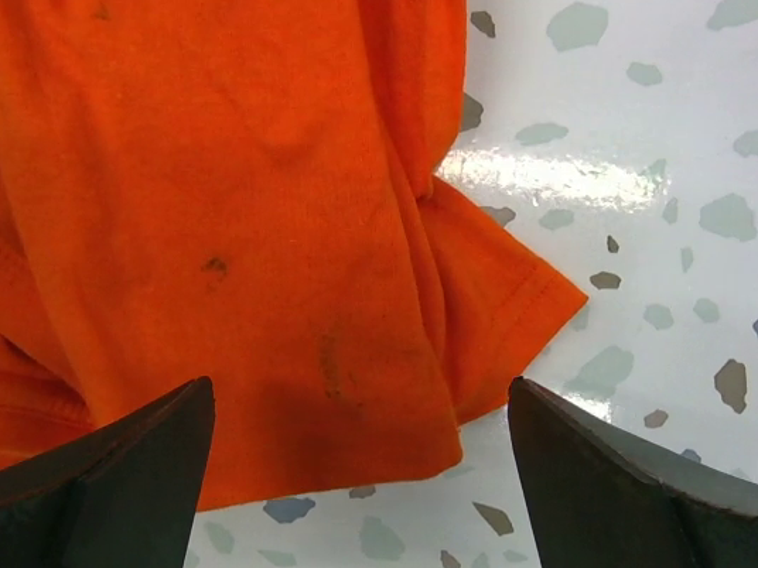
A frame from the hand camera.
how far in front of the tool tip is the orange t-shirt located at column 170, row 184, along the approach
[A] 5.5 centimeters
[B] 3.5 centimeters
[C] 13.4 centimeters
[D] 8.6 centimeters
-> A
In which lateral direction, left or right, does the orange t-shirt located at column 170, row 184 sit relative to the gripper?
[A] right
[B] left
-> B
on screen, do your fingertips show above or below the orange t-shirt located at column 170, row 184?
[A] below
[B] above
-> A
